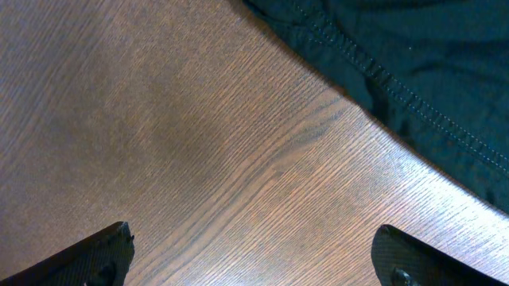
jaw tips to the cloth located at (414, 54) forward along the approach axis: 0.11 meters
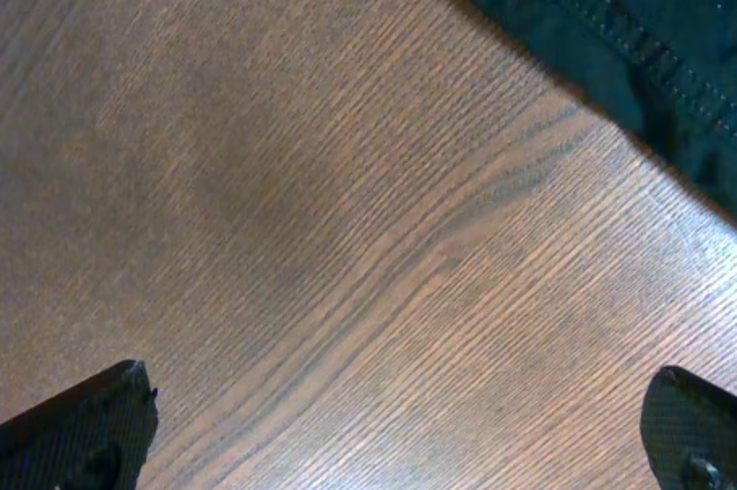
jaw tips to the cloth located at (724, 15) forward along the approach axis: 0.11 meters
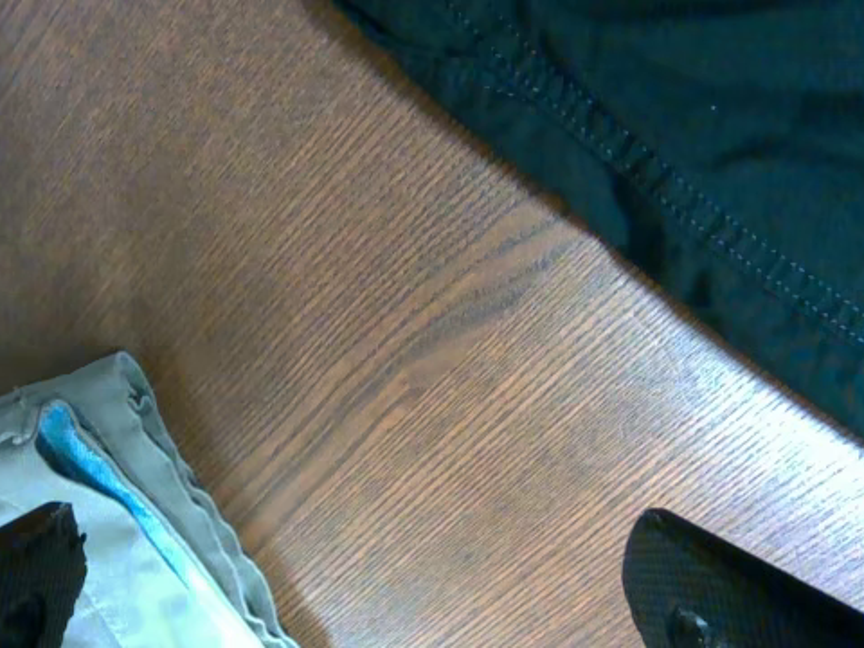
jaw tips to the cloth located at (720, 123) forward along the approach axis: 0.11 meters
